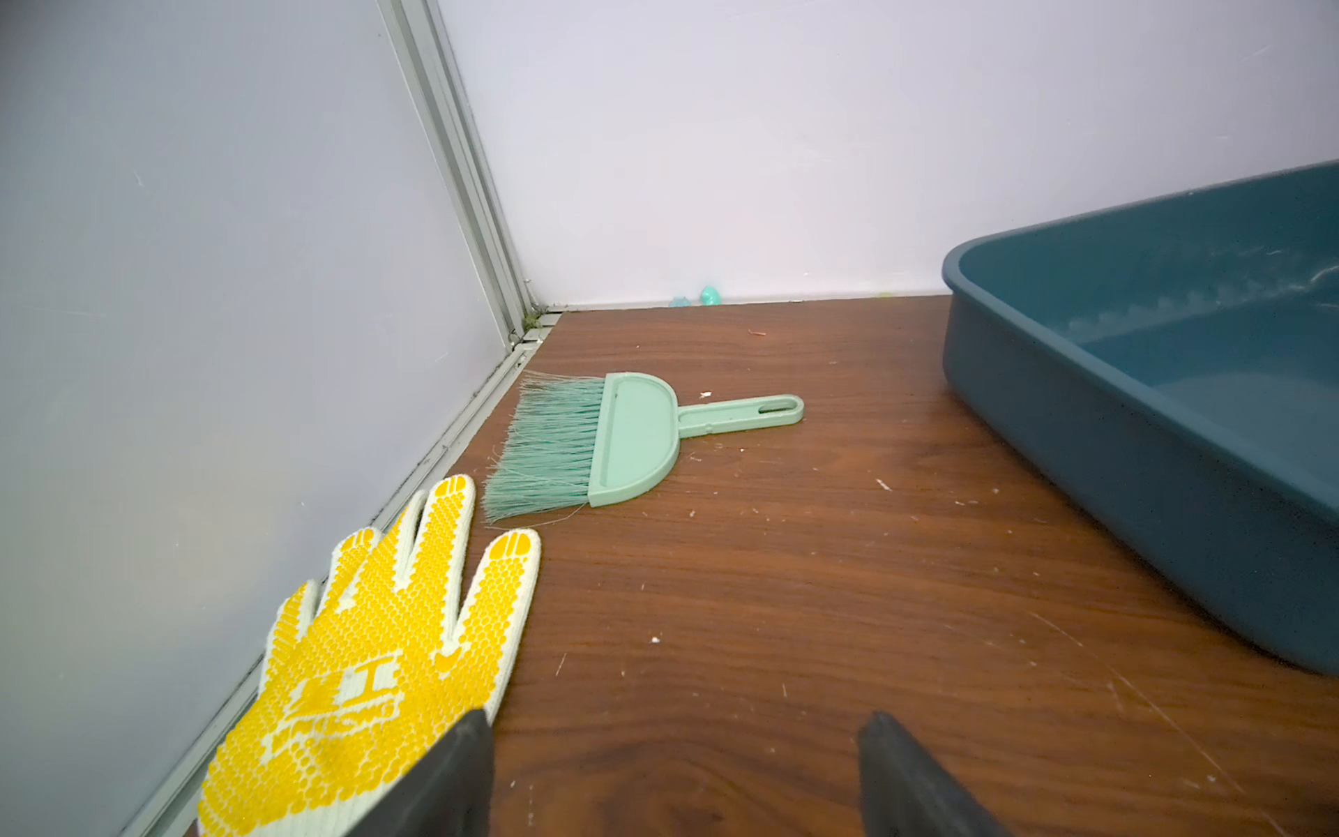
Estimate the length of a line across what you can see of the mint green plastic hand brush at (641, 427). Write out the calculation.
Real size ≈ 20.1 cm
Edges: (504, 448), (802, 404)
Size in the image = √((802 − 504)² + (448 − 404)²) = 301 px
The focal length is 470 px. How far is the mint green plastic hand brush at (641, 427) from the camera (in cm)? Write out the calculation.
Depth = focal length × real size / size in the image = 470 × 20.1 / 301 = 31.4 cm
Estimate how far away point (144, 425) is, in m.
0.22
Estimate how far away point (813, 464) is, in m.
0.27
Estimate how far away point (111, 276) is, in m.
0.21
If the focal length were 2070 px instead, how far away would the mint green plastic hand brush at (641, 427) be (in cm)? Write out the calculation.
Depth = focal length × real size / size in the image = 2070 × 20.1 / 301 = 138.2 cm
